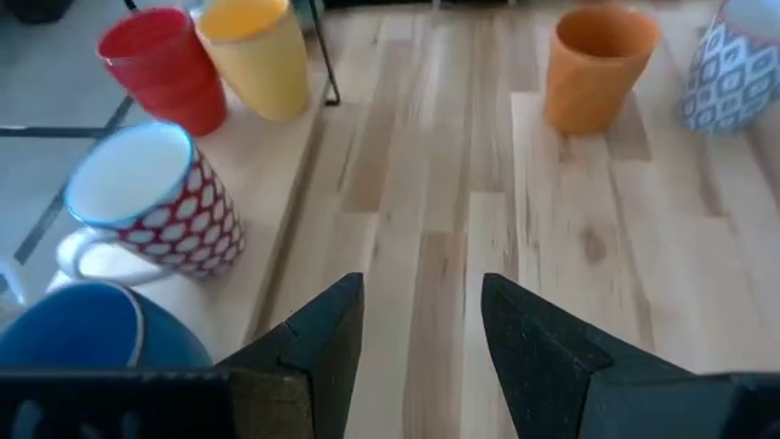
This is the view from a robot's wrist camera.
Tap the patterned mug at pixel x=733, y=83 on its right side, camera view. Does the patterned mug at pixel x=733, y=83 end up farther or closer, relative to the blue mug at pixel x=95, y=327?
closer
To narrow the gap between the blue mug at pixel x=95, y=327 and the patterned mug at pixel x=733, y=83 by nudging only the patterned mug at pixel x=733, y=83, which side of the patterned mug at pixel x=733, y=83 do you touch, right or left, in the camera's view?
right
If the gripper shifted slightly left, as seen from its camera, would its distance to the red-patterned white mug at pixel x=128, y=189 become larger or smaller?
smaller
